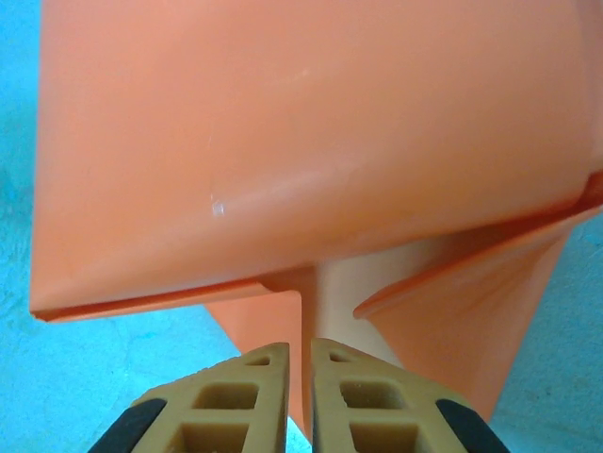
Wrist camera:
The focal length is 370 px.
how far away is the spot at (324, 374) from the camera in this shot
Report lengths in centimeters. Estimated at 7.3 cm.
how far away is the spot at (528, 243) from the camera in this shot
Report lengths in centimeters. Estimated at 10.4 cm.
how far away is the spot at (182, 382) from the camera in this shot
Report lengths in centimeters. Estimated at 7.1 cm.
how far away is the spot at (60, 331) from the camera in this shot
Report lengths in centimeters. Estimated at 21.9 cm.
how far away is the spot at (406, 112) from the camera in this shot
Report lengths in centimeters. Estimated at 7.3 cm.
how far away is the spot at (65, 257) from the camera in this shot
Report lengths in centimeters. Estimated at 10.4 cm.
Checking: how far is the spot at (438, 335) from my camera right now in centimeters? About 11.7 cm from the camera.
